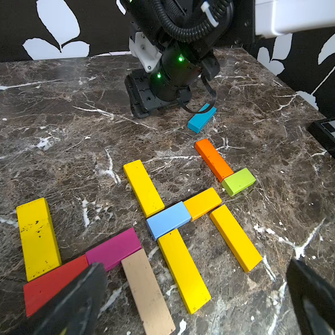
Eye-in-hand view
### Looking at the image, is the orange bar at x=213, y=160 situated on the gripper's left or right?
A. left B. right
B. right

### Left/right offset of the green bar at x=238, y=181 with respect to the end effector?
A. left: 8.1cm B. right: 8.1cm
B. right: 8.1cm

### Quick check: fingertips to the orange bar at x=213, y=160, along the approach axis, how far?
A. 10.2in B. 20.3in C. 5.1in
A. 10.2in

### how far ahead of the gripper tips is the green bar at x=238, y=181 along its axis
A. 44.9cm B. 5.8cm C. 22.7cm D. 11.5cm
C. 22.7cm

